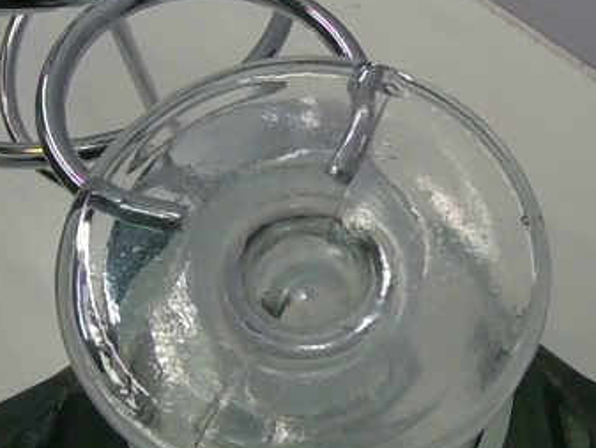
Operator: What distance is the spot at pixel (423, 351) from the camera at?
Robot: 86 mm
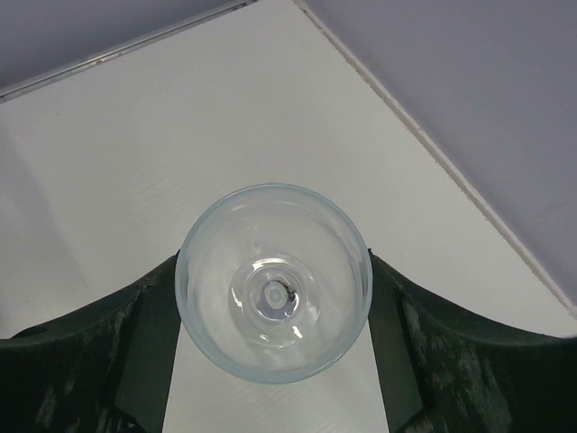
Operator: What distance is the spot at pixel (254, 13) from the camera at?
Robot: 511 mm
